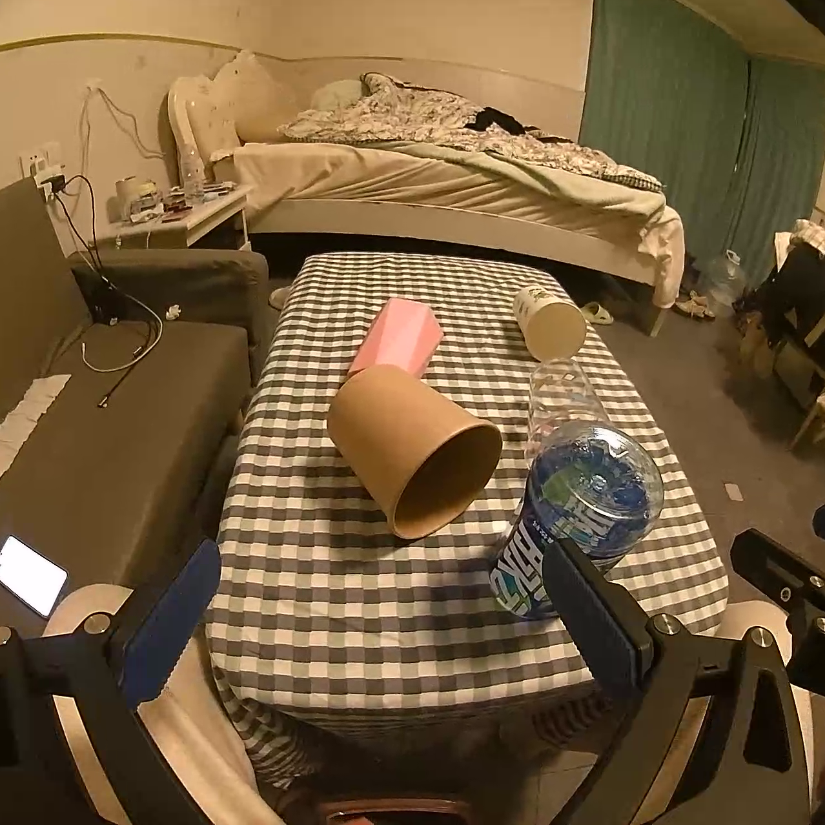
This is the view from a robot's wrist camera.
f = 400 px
Input: If the brown paper cup seen at [418, 453] and the white paper cup seen at [550, 322] were packed into a tray keeping their left-to-right order from the photo, which end would the white paper cup seen at [550, 322] go in, left or right?
Output: Right
Input: To stretch a string straight from the camera to one object, which needs the shorter string, the white paper cup seen at [550, 322] or the brown paper cup seen at [418, 453]?
Output: The brown paper cup
Input: If the gripper ignored the item closer to the image's bottom edge, which of the white paper cup seen at [550, 322] or the brown paper cup seen at [418, 453] would it pick?
Output: The white paper cup
Input: If this were one lens of a stereo pair, which would show the smaller disparity between left and right images: the brown paper cup seen at [418, 453] or the white paper cup seen at [550, 322]?
Output: The white paper cup
